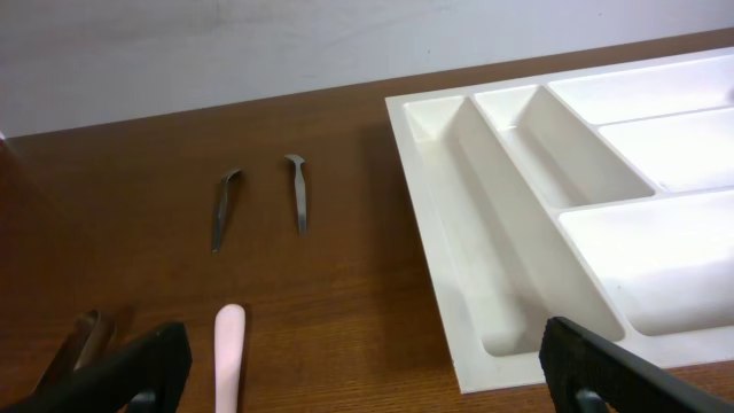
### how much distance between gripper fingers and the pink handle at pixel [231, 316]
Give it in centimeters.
21.2

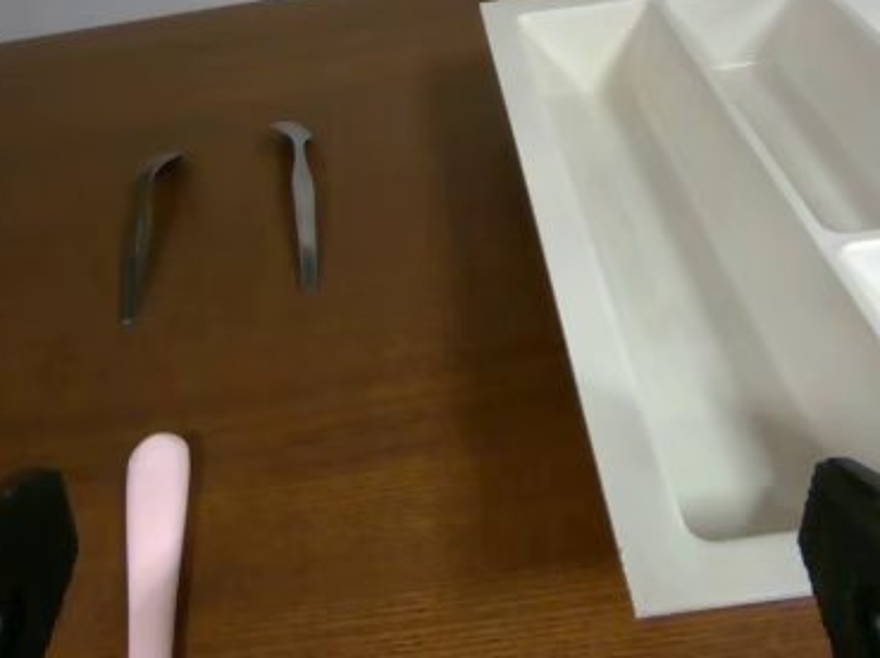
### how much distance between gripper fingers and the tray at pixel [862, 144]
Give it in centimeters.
33.3

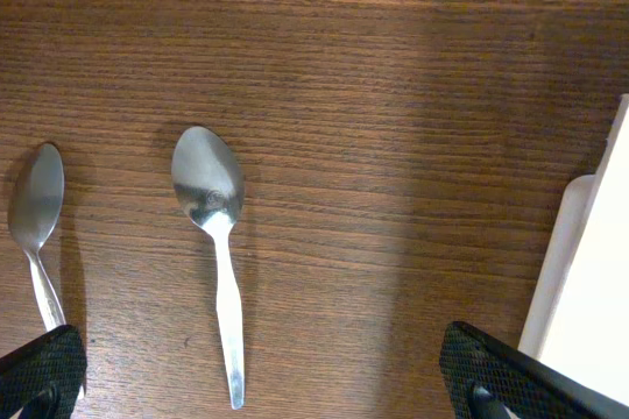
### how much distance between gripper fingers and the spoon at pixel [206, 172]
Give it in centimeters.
8.1

